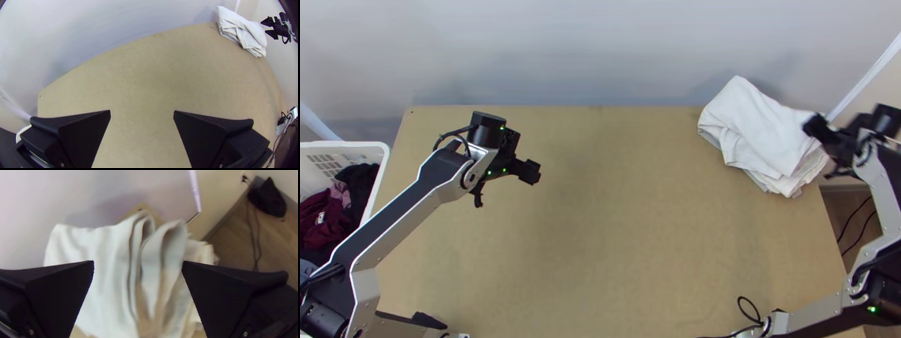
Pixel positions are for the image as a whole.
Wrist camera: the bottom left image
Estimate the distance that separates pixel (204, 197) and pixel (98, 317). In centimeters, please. 74 cm.
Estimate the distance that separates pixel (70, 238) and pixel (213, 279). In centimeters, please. 26 cm.
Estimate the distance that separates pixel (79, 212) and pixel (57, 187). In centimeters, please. 11 cm.
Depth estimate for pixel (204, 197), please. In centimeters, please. 69 cm.
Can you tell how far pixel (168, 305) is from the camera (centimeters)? 18 cm.
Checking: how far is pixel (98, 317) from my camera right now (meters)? 0.21 m.
